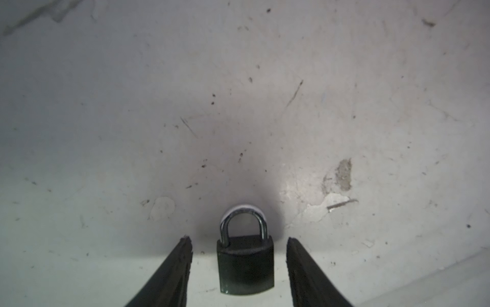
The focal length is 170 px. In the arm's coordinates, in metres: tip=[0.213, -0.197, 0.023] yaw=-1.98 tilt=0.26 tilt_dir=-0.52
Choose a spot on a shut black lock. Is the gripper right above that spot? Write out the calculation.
Shut black lock: pixel (245, 266)
Where the gripper would land: (239, 251)
Gap right in the picture: about 0.003 m
Gap up in the picture: about -0.007 m
Picture right, in the arm's axes = (cos(yaw), sin(yaw)) = (cos(-1.98), sin(-1.98)) = (-0.398, -0.917)
Picture up, in the arm's axes = (-sin(yaw), cos(yaw)) = (0.917, -0.398)
Move = gap right * picture right + gap up * picture up = 0.003 * (-0.398, -0.917) + (-0.007) * (0.917, -0.398) = (-0.008, 0.000) m
Target = tip + move = (0.213, -0.197) + (-0.008, 0.000) = (0.205, -0.197) m
Length of the move = sqrt((-0.008)^2 + 0.000^2) = 0.008 m
Lined up (within 0.02 m)? 0.008 < 0.02, so yes
